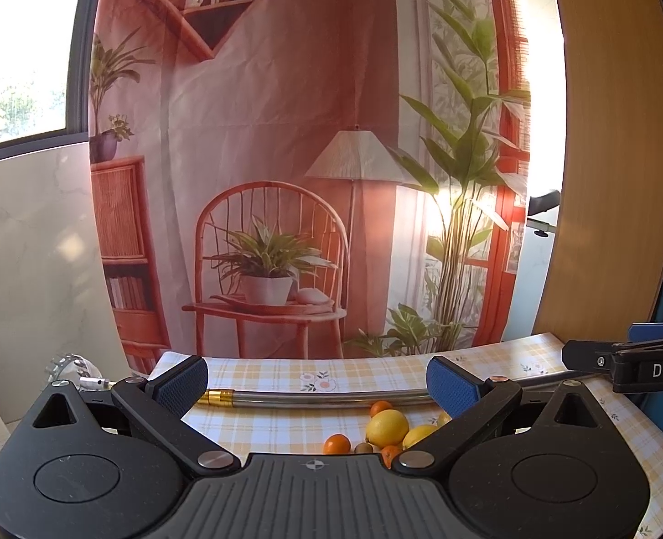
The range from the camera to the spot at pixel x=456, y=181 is 0.812 m.
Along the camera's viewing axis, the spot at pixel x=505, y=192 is 0.817 m out.
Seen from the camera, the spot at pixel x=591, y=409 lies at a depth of 0.067 m.
